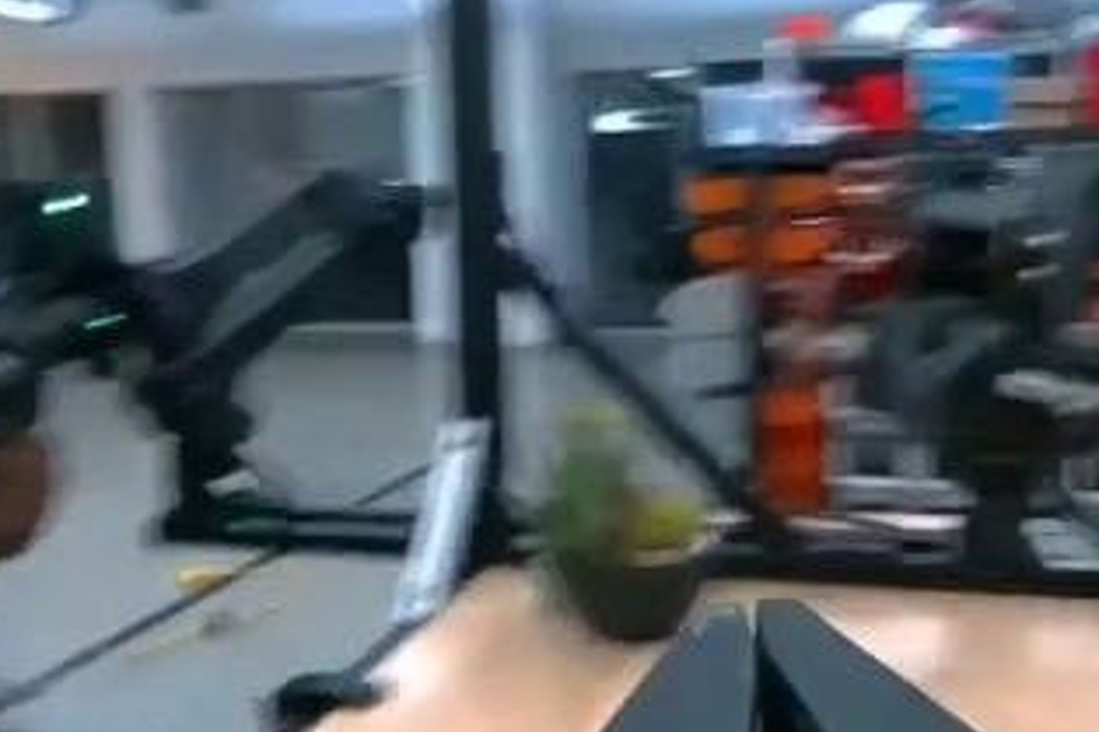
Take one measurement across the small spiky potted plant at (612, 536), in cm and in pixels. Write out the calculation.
Physical size ≈ 7.6 cm
Edge pixels: (561, 586), (657, 494)
Apparent size = sqrt((657 - 561)^2 + (586 - 494)^2) = 133 px
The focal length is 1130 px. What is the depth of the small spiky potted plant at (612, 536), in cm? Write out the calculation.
Depth = focal length * physical size / apparent size = 1130 * 7.6 / 133 = 64.6 cm
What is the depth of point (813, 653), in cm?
9.0
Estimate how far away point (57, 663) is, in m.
2.426
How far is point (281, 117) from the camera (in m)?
3.855
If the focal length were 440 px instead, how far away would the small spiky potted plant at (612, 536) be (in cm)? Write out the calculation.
Depth = focal length * physical size / apparent size = 440 * 7.6 / 133 = 25.1 cm
